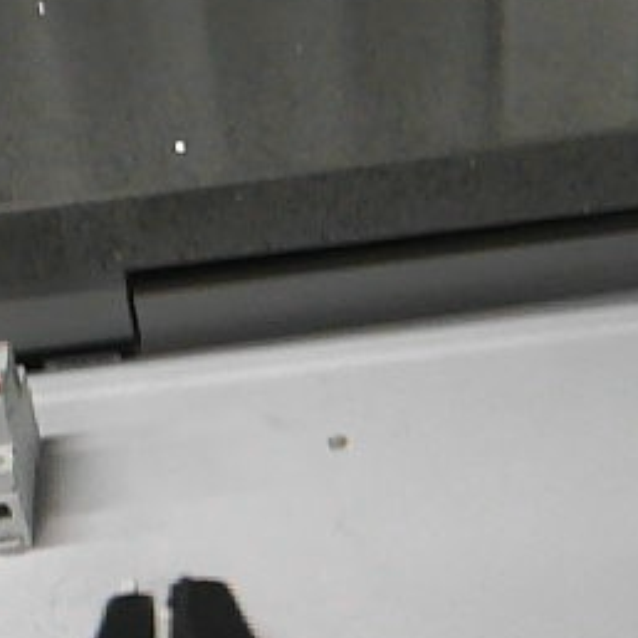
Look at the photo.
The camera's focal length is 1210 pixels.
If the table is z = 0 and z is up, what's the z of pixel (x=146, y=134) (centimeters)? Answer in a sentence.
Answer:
Relative to the table, the height of pixel (x=146, y=134) is 9.2 cm.
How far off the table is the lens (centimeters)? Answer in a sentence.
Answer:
The camera is 31.5 cm above the table.
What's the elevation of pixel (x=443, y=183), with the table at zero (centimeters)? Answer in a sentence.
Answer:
Relative to the table, the height of pixel (x=443, y=183) is 7.9 cm.
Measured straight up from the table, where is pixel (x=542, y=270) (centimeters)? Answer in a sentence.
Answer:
Measured up from the table, pixel (x=542, y=270) is at 1.8 cm.
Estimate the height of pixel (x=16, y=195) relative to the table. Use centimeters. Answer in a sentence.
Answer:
Measured up from the table, pixel (x=16, y=195) is at 9.4 cm.
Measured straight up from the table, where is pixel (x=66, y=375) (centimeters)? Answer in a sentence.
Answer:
Measured up from the table, pixel (x=66, y=375) is at 0.0 cm.
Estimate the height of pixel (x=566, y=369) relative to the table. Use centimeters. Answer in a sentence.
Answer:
Relative to the table, the height of pixel (x=566, y=369) is 0.0 cm.
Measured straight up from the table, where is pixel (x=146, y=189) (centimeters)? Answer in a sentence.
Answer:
Pixel (x=146, y=189) is 9.3 cm above the table.
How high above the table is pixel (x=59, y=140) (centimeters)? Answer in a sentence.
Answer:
Pixel (x=59, y=140) is 9.2 cm above the table.
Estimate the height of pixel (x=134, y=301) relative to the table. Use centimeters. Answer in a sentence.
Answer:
Measured up from the table, pixel (x=134, y=301) is at 2.9 cm.
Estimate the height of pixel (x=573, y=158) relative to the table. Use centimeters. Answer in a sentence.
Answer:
Relative to the table, the height of pixel (x=573, y=158) is 8.2 cm.
